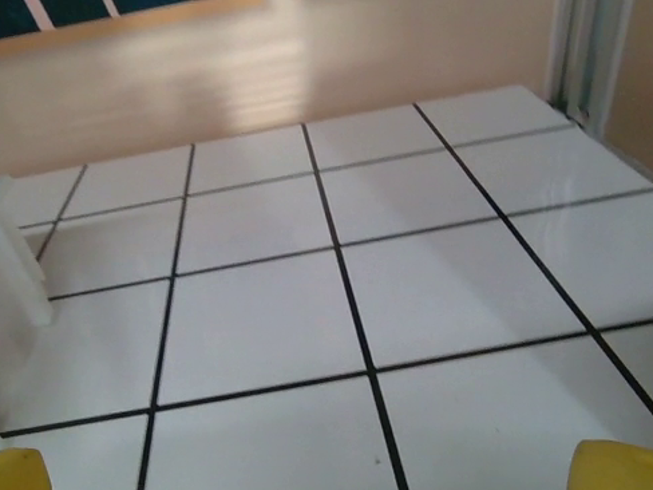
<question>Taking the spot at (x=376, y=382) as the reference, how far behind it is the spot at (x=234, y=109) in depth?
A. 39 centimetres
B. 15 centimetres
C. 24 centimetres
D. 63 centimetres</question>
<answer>C</answer>
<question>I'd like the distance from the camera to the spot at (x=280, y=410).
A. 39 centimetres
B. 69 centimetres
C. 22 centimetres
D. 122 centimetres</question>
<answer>C</answer>
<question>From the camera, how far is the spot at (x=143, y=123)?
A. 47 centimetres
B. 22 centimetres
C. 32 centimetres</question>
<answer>A</answer>
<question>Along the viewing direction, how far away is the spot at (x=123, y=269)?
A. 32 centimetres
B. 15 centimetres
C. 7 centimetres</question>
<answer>A</answer>
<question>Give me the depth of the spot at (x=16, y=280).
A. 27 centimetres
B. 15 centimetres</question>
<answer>A</answer>
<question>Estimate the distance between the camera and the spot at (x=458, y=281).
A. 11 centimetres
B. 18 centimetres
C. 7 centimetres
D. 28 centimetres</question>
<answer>D</answer>
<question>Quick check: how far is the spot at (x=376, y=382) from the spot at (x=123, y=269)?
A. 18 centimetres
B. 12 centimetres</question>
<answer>A</answer>
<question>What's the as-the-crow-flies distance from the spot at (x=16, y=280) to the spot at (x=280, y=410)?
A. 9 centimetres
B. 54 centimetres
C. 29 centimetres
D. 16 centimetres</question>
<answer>D</answer>
